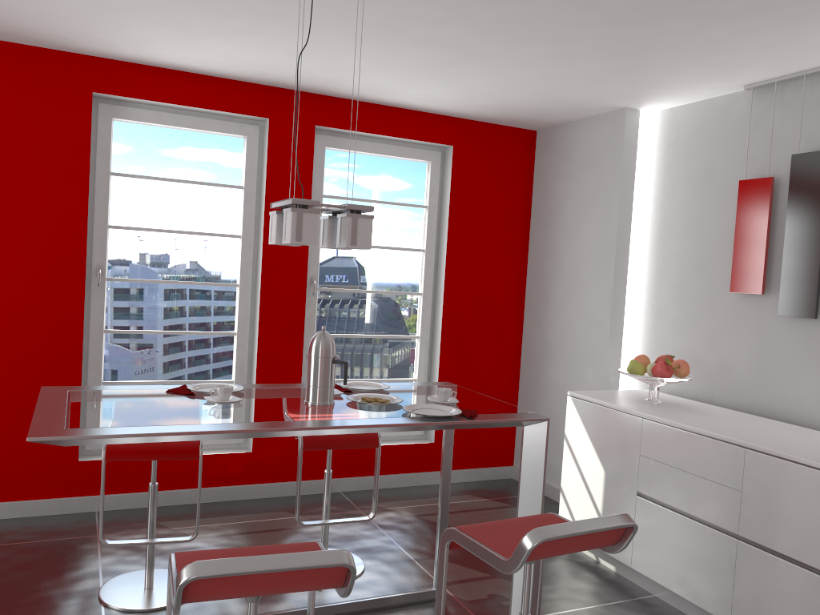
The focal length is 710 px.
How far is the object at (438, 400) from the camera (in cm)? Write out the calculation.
Edge pixels: (427, 398), (458, 401)
Physical span ≈ 12.2 cm
Span in the image = sqrt((458 - 427)^2 + (401 - 398)^2) = 31 px
Depth = focal length * physical span / span in the image = 710 * 12.2 / 31 = 279.4 cm
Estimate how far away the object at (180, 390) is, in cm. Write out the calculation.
Edge pixels: (166, 391), (195, 395)
Physical span ≈ 11.1 cm
Span in the image = sqrt((195 - 166)^2 + (395 - 391)^2) = 29 px
Depth = focal length * physical span / span in the image = 710 * 11.1 / 29 = 271.8 cm
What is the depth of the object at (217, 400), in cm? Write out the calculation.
Edge pixels: (206, 399), (241, 398)
Physical span ≈ 12.6 cm
Span in the image = sqrt((241 - 206)^2 + (399 - 398)^2) = 35 px
Depth = focal length * physical span / span in the image = 710 * 12.6 / 35 = 255.6 cm
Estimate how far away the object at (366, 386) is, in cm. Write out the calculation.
Edge pixels: (337, 385), (389, 385)
Physical span ≈ 22.1 cm
Span in the image = 389 - 337 = 52 px
Depth = focal length * physical span / span in the image = 710 * 22.1 / 52 = 301.8 cm
